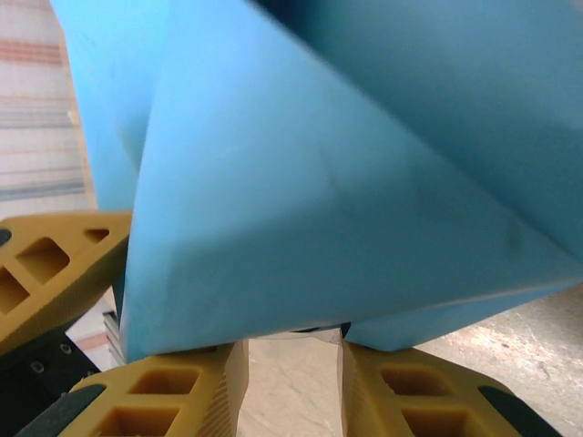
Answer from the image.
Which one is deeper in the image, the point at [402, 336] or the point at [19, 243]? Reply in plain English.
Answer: The point at [19, 243] lies farther out.
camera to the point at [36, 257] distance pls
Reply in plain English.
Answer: Looks like 98mm.
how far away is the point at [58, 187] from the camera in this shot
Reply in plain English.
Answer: About 621mm.
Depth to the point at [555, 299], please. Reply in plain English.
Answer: About 92mm.
